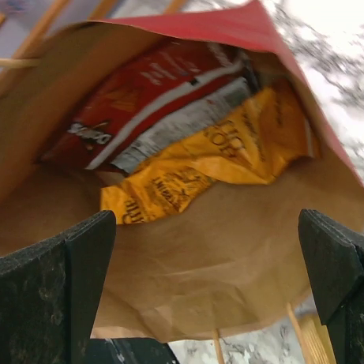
- How far must the arm move sideways so the gripper is aligned with the yellow packet seen at <203, 164> (cm)?
- left 1.0 cm
